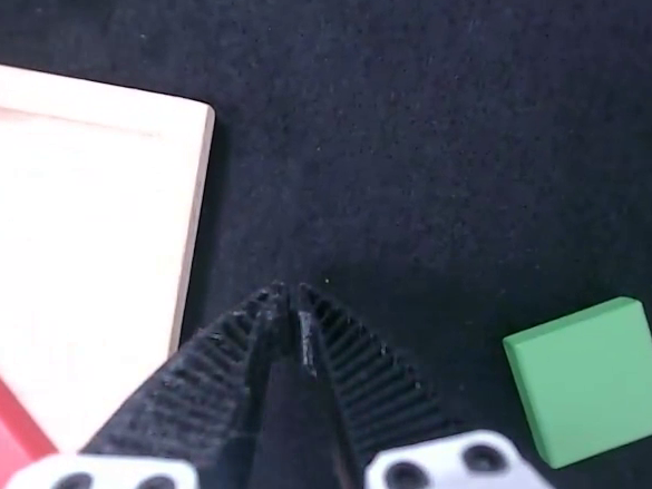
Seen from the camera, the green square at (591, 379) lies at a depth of 130 millimetres.
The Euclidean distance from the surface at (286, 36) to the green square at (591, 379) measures 119 millimetres.
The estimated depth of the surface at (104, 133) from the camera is 131 millimetres.
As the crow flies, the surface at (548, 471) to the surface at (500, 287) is 53 millimetres.
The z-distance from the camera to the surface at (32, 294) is 133 millimetres.
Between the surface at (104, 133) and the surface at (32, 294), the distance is 46 millimetres.
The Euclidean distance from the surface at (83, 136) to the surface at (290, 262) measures 63 millimetres.
